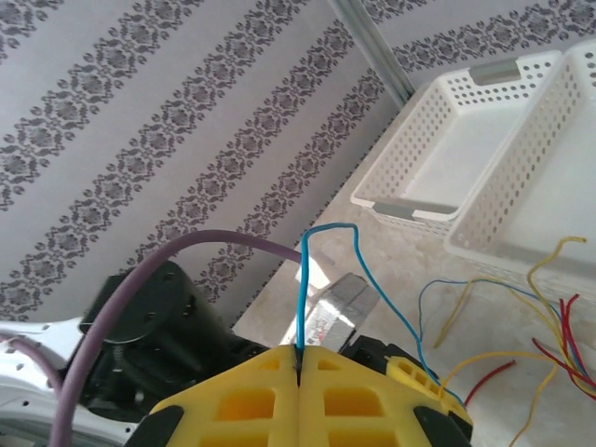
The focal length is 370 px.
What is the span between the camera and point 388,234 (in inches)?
24.23

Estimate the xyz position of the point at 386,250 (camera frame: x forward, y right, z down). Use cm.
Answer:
(59.9, 14.3, 3.7)

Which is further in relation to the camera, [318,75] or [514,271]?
[318,75]

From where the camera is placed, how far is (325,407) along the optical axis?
6.7 centimetres

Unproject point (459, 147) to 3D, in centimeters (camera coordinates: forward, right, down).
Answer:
(62.6, 27.7, -13.7)

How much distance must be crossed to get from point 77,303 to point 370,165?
635 millimetres

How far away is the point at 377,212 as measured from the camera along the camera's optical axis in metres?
0.549

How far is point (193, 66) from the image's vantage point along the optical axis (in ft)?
2.209

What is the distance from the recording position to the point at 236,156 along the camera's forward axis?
750mm

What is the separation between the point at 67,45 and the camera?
0.578 metres

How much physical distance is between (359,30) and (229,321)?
27.92 inches

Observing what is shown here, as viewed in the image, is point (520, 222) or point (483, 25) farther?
point (483, 25)

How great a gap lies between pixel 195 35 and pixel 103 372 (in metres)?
0.611

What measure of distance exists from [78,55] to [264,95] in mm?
331

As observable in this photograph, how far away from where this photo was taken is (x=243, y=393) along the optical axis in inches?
2.81

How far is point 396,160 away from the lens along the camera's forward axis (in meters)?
0.637

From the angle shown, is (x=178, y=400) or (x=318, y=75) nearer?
(x=178, y=400)
